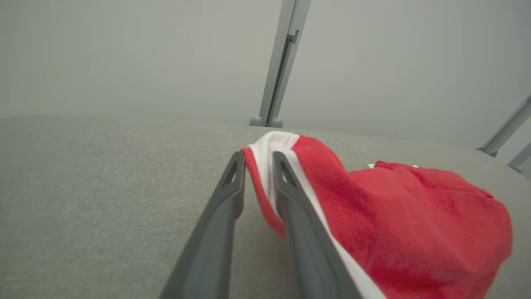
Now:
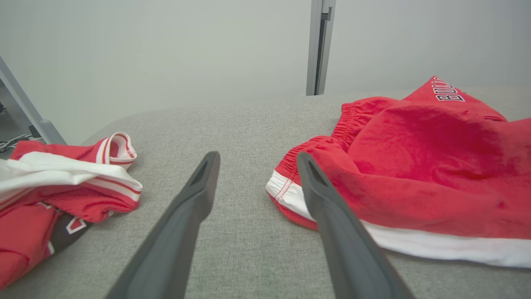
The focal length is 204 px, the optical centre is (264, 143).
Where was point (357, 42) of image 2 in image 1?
[317, 73]
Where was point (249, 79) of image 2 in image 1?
[195, 88]
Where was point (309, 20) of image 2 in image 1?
[273, 40]
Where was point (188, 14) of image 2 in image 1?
out of view
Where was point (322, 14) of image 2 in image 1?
[288, 35]
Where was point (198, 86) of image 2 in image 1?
[128, 85]
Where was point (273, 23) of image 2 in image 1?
[233, 33]
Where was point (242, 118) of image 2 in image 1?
[167, 159]
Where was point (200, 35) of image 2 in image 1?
[138, 23]
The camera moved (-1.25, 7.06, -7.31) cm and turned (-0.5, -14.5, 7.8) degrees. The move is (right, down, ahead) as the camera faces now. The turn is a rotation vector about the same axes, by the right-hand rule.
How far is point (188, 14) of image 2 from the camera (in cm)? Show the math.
In image 1: out of view, so can't triangulate
Depth ≈ 55.6 cm
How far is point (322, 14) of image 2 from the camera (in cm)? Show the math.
In image 1: (288, 35)
Lens distortion: small
Without the rotation = (288, 35) rotated by (0.5, 14.5, -7.8) degrees = (327, 21)
Disparity in y = 21 - 14 = 7 px, too small to triangulate
Depth ≈ 58.4 cm
